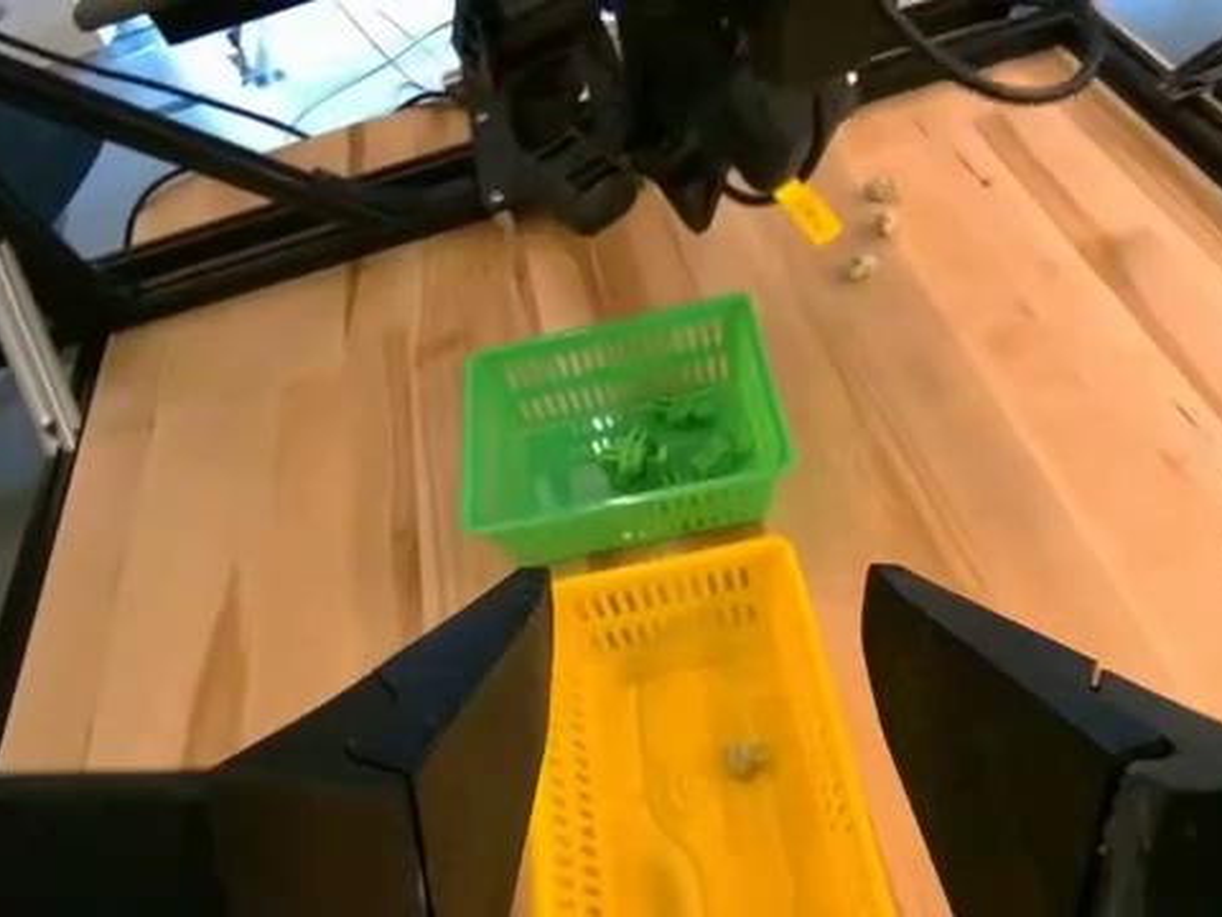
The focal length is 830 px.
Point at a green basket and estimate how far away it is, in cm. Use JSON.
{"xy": [571, 390], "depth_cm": 44.9}
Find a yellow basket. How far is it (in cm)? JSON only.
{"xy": [703, 816], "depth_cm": 33.1}
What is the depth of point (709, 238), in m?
0.534
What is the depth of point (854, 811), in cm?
26.9
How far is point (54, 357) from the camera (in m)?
0.541
